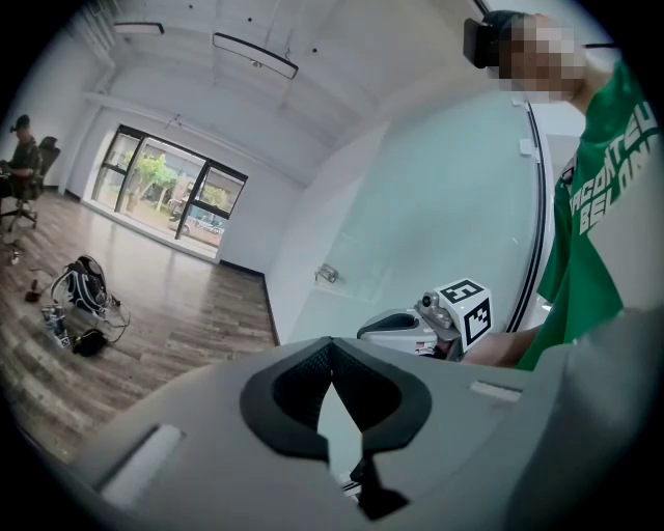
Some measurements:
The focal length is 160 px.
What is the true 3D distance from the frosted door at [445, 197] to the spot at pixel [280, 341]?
64.5 in
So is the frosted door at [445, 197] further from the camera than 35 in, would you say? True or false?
False
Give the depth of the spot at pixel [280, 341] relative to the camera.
54.8 in
